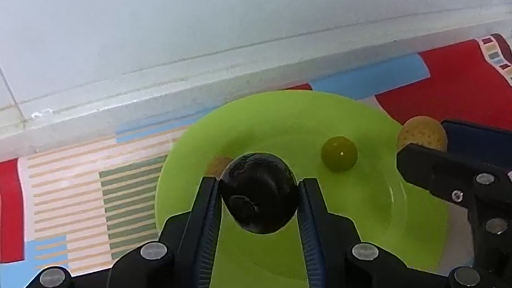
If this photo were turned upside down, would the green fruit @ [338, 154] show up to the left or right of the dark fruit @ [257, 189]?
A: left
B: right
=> A: left
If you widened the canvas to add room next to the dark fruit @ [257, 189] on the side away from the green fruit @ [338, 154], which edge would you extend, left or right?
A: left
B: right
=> A: left
